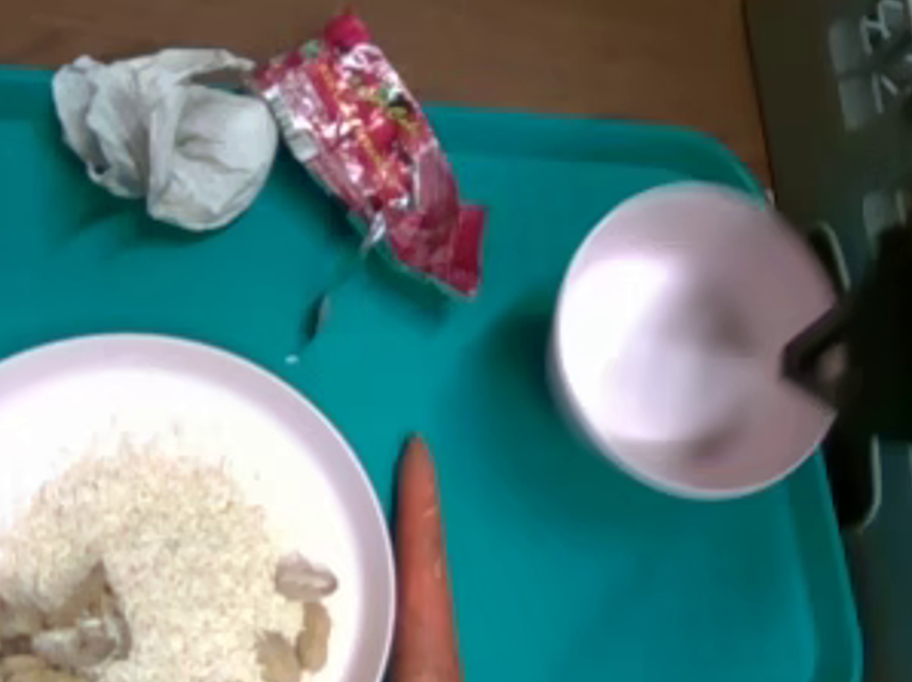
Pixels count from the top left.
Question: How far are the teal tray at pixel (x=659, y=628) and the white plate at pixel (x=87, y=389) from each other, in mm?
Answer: 258 mm

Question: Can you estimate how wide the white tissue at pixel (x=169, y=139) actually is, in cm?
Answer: 7.6 cm

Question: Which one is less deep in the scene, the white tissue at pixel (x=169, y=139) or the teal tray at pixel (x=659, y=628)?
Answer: the white tissue

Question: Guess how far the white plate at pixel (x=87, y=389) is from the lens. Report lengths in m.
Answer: 0.364 m

